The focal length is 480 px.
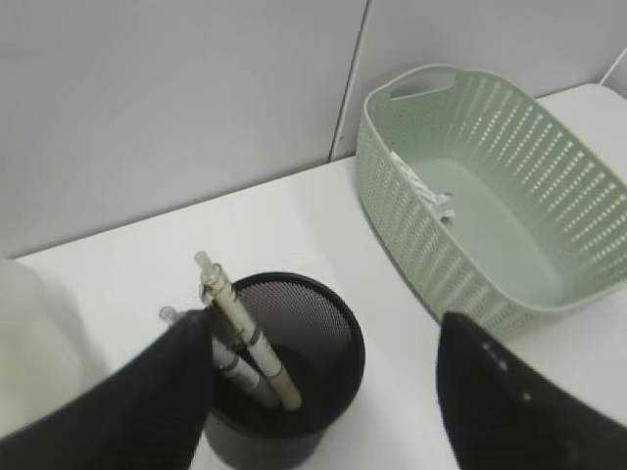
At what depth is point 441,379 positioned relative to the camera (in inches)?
4.55

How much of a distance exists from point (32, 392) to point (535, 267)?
1.203 feet

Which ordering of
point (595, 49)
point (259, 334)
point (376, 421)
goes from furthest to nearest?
point (595, 49), point (376, 421), point (259, 334)

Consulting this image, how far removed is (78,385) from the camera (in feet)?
0.828

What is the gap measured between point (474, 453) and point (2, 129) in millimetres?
288

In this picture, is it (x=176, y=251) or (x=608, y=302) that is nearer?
(x=176, y=251)

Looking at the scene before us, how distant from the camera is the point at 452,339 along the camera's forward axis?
10.7 cm

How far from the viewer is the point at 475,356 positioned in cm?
9.5

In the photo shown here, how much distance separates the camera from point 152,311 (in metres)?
0.331

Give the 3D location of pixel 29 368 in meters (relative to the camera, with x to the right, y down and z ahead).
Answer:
(-0.155, 0.082, 0.267)

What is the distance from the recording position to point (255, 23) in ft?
0.993

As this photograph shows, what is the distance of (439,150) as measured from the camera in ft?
1.506

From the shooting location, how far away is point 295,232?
1.281 feet

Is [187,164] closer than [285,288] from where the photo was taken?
No

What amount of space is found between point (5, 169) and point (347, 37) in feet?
0.786

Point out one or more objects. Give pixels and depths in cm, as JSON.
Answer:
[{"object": "basket", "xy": [490, 216], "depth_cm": 42.8}, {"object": "pen holder", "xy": [328, 338], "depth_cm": 26.4}]

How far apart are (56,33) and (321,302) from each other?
194 mm

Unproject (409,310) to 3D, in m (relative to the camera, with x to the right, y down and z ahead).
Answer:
(0.072, 0.069, 0.362)
